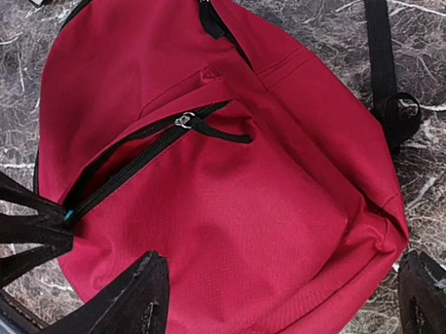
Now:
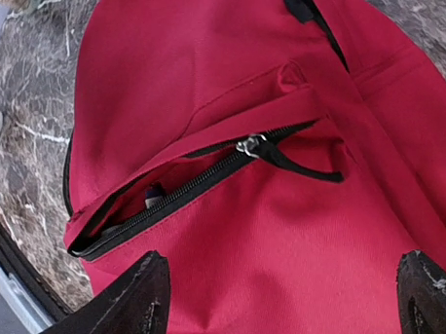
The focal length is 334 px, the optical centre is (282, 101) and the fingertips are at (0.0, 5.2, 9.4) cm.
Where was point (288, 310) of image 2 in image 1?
[228, 244]
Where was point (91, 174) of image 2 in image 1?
[60, 173]
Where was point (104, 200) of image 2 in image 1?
[79, 176]
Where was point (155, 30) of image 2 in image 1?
[105, 56]
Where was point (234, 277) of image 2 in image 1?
[184, 224]
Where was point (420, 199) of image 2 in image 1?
[318, 155]
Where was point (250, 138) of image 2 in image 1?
[184, 116]
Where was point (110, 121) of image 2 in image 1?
[74, 128]
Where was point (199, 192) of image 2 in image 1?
[151, 157]
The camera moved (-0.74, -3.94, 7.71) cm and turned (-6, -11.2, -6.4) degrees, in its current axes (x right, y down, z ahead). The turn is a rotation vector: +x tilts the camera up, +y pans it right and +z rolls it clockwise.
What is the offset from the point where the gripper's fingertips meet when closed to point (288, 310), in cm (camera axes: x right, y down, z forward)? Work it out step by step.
Same point in image 1: (228, 244)
Lens distortion: too large to triangulate
Depth ≈ 16.0 cm
Right of the camera ≈ 0.4 cm
Down from the camera ≈ 11.5 cm
From the fingertips = (right, down, depth) − fingertips = (0.4, 11.5, 16.0) − (0.0, 5.2, 9.4) = (0.4, 6.3, 6.6) cm
Between the fingers? no
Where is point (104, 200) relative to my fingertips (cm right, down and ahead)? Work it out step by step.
Same point in image 1: (79, 176)
Lens distortion: large, but it mostly cancels out here
Without the rotation = (79, 176) rotated by (6, 11.2, 6.4) degrees = (158, 118)
Shift in y = 118 − 200 = -82 px
Pixels from centre = 118 − 101 = 17 px
Depth = (focal length × move down − pixels from centre × move ahead) ÷ shift = (334 × (-3.94) − 17 × 7.71) ÷ (-82) = (-1315.96 − 131.07) ÷ (-82) = -1447.03 ÷ (-82) = 17.6 cm
Right of the camera ≈ -10.6 cm
Down from the camera ≈ 6.0 cm
From the fingertips = (right, down, depth) − fingertips = (-10.6, 6.0, 17.6) − (0.0, 5.2, 9.4) = (-10.6, 0.8, 8.2) cm
Between the fingers? no
